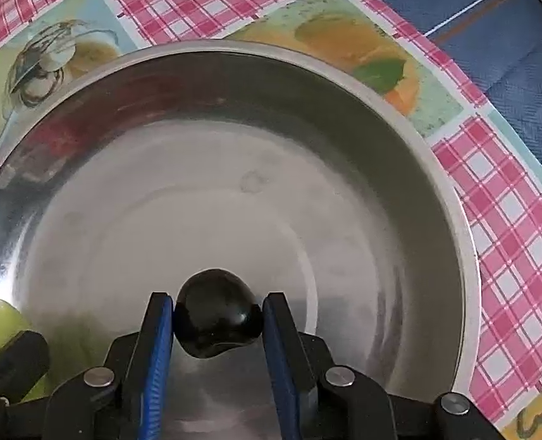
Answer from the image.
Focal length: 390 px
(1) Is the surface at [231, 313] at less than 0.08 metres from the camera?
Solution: No.
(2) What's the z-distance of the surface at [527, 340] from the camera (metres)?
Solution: 0.146 metres.
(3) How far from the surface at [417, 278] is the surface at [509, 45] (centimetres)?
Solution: 16.3 centimetres.
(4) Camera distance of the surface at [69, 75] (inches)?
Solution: 8.1 inches.
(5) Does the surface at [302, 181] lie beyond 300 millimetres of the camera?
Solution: No.
